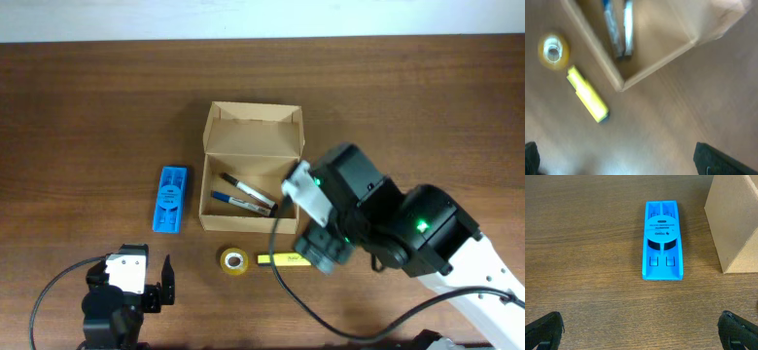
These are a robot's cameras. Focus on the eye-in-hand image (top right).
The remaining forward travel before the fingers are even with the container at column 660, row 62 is 26.2 cm.
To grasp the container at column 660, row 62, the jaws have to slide right.
